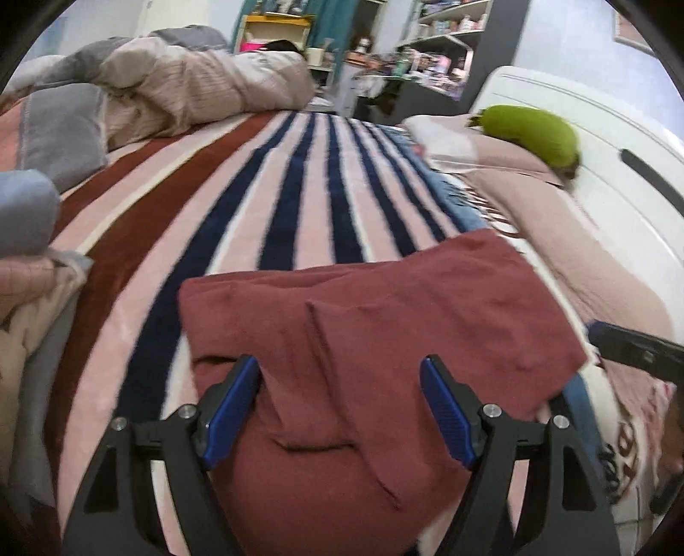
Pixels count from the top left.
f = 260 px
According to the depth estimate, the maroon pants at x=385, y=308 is 16.3cm from the camera.
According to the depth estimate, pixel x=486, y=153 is 59.0cm from the camera.
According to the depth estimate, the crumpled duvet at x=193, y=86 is 38.6cm from the camera.
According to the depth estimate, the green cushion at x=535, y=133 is 52.5cm from the camera.
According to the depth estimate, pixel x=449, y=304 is 16.5cm from the camera.
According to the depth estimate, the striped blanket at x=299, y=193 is 33.3cm from the camera.
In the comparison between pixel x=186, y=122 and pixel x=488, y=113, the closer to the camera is pixel x=186, y=122.
